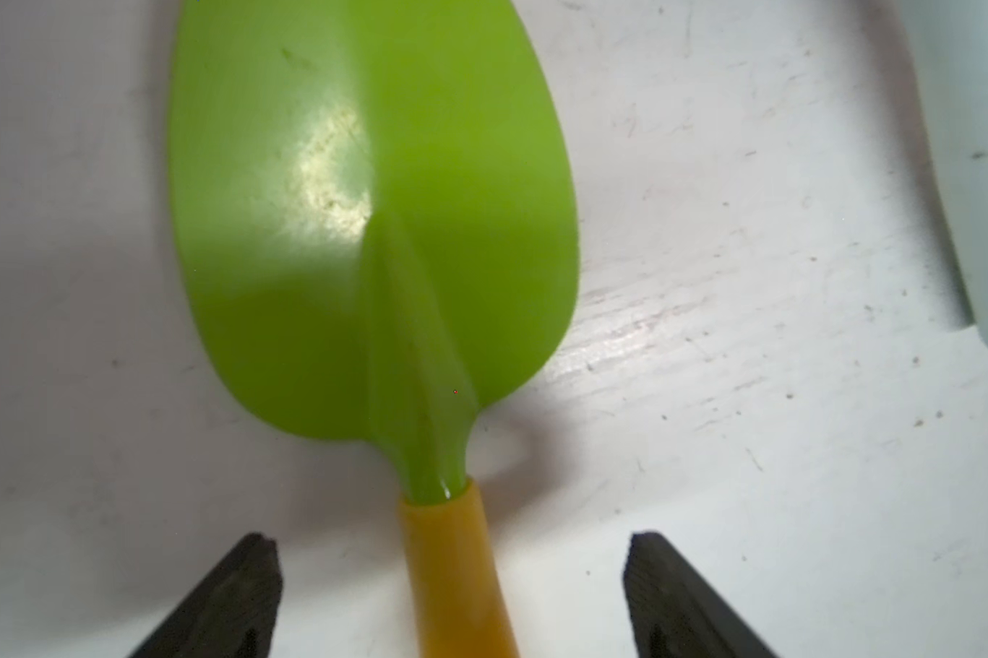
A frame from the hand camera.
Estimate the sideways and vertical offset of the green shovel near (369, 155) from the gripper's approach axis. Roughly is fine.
1 inch left, 3 inches up

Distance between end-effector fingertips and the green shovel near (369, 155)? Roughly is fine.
~3 inches

